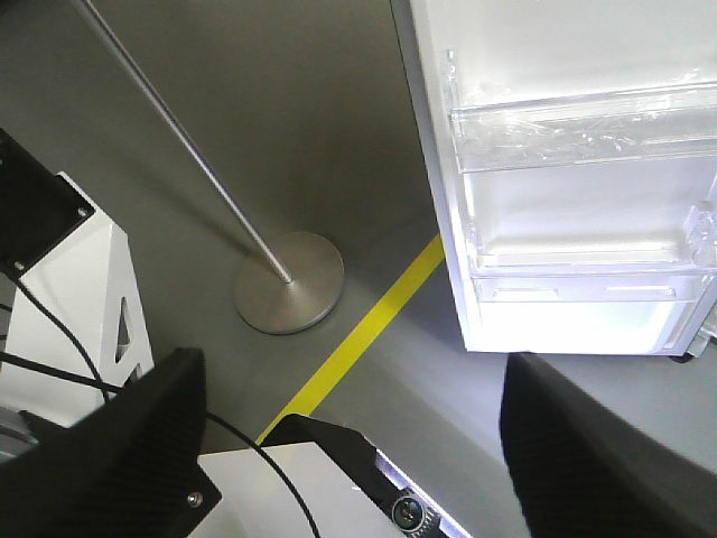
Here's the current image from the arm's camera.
The spot at [95, 174] is how far from the camera (cm)?
The camera is 189.5 cm from the spot at [95, 174].
Please estimate how far the spot at [243, 246] lies from the spot at [419, 86]. (Unit: cm)
105.0 cm
Measure how far the spot at [222, 344] and the spot at [95, 174] are from each other. (Unit: cm)
My estimate is 93.2 cm.
What is the distance between the spot at [99, 368] and the spot at [173, 414], measured point to point (cm)?
39.0 cm
